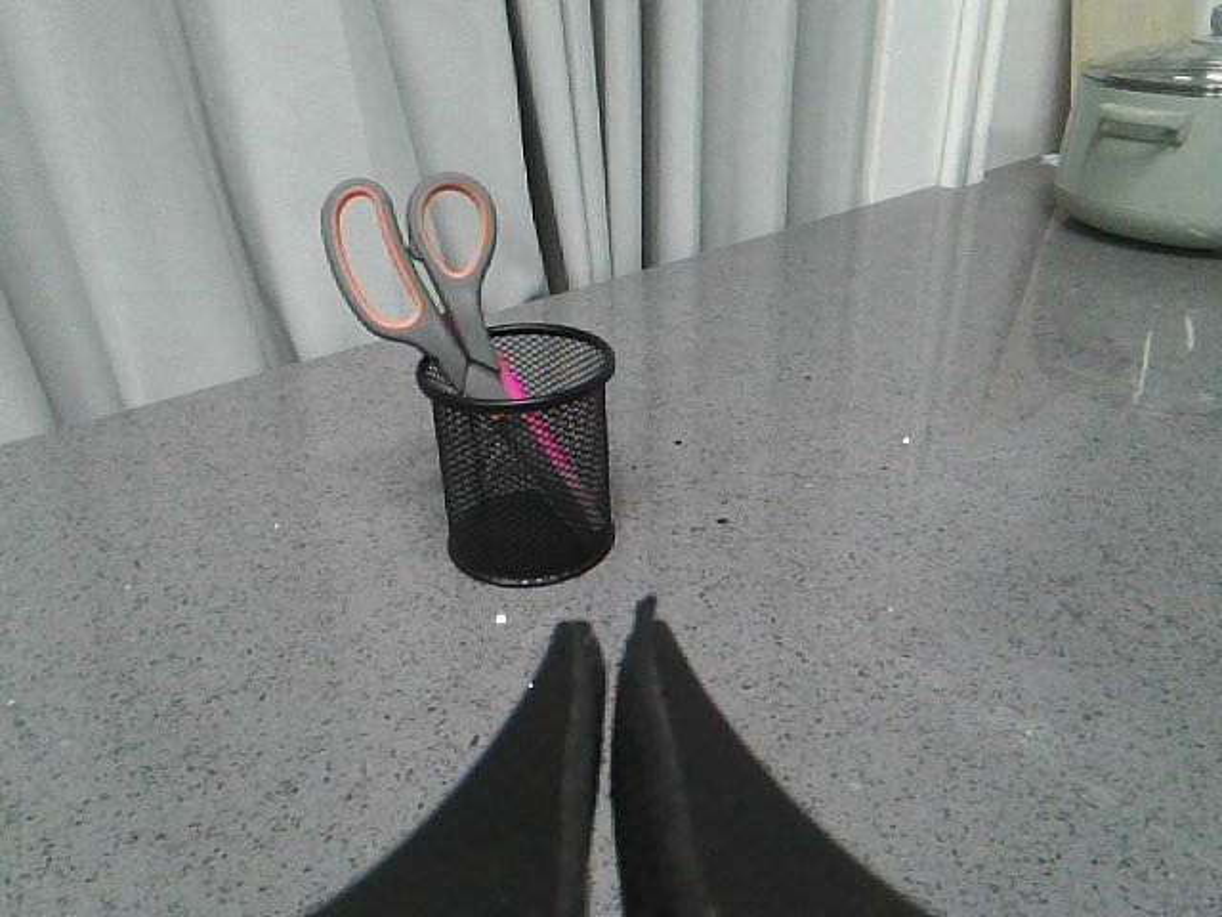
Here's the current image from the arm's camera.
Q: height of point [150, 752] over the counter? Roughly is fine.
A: Its height is 0 centimetres.
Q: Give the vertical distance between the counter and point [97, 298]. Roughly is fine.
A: It's 8 centimetres up.
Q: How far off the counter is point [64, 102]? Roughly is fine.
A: Its height is 19 centimetres.
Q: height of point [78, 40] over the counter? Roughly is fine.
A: It's 22 centimetres up.
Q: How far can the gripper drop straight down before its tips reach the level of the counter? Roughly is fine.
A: The tips are 18 centimetres up.
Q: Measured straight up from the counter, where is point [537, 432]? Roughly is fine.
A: Its height is 8 centimetres.
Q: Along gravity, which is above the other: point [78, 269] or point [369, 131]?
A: Point [369, 131] is higher.
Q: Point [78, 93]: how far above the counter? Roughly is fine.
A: Its height is 19 centimetres.
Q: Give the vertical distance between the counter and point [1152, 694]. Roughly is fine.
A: It's 0 centimetres up.
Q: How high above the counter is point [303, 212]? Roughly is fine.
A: Its height is 10 centimetres.
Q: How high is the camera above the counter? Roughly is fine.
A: It's 26 centimetres up.
